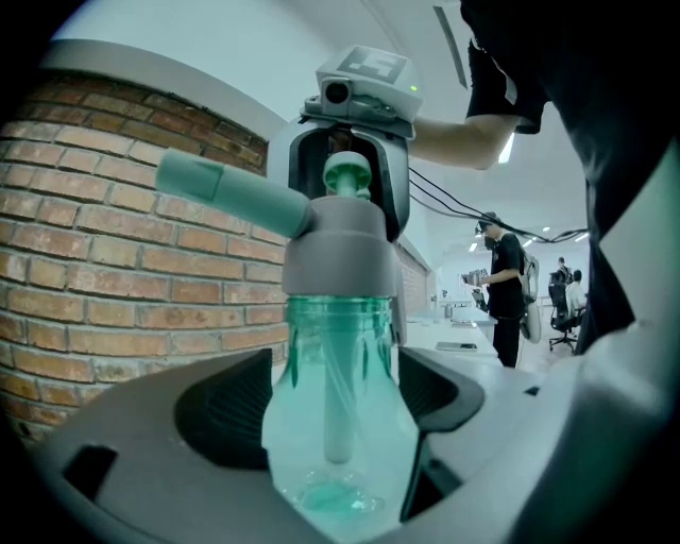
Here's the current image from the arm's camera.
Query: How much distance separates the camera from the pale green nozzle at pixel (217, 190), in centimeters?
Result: 4.7 cm
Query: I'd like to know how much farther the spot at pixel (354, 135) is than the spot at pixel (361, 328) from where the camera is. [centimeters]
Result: 4.4 cm
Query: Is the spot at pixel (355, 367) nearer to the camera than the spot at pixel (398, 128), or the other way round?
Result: The spot at pixel (355, 367)
